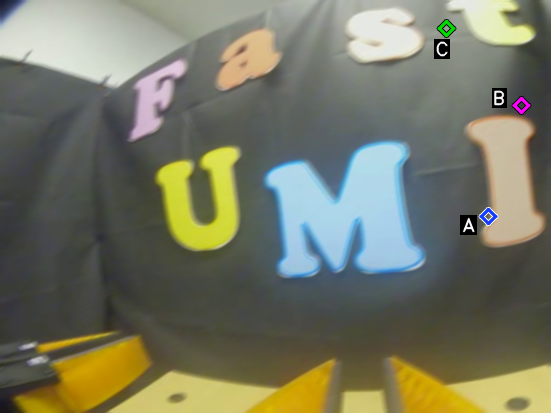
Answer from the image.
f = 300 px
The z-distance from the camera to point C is 55.5 cm.
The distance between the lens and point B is 45.5 cm.
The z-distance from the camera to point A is 48.5 cm.
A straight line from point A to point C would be 58.5 cm long.
